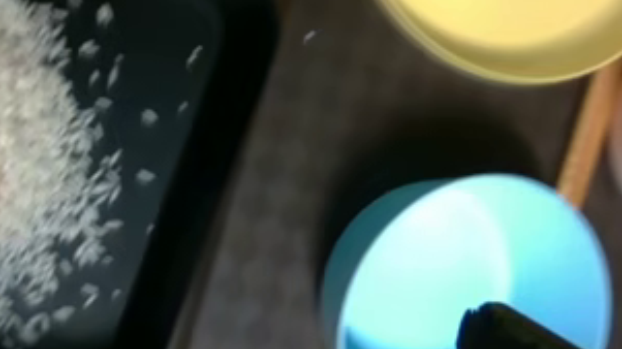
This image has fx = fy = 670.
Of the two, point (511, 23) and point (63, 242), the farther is point (511, 23).
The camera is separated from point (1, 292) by 25.4 cm.
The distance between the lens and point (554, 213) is 30.2 cm.
